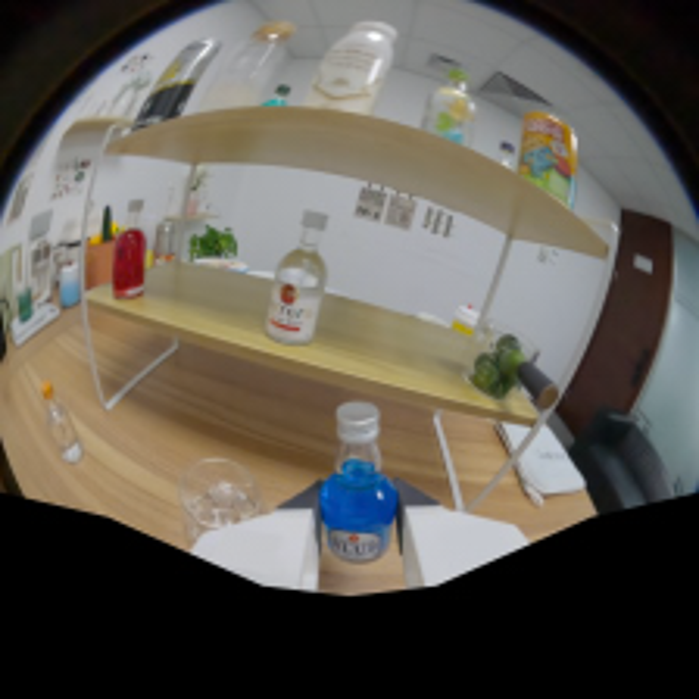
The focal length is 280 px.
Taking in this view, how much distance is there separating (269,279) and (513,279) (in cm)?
215.2

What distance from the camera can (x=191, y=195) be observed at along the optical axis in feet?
3.532

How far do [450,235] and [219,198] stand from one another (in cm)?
168.1

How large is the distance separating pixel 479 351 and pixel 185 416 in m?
0.342

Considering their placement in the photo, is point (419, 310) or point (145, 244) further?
point (419, 310)

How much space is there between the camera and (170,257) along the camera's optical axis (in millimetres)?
579

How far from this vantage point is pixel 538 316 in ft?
6.519

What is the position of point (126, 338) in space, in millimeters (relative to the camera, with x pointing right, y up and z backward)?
(-426, 25, -388)

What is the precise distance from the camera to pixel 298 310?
189mm

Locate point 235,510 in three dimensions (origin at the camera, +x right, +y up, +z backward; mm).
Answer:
(-93, -130, -181)

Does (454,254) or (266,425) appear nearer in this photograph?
(266,425)

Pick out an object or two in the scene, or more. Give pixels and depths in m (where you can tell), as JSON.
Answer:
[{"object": "empty clear glass", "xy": [216, 497]}, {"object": "red label", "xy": [298, 298], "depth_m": 0.184}, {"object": "wooden two-level shelf", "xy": [376, 347], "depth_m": 0.238}, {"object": "wooden table", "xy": [141, 469], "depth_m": 0.205}, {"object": "red bottle", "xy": [129, 260], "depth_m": 0.179}, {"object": "colourful can", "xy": [550, 154]}]

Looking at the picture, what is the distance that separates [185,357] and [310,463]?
28.5 cm

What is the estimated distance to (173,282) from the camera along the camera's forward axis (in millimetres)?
265

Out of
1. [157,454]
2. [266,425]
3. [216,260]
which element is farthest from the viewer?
[216,260]

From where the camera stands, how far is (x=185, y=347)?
430 mm

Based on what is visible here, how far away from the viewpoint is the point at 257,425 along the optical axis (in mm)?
329

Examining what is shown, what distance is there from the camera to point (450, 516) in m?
0.081
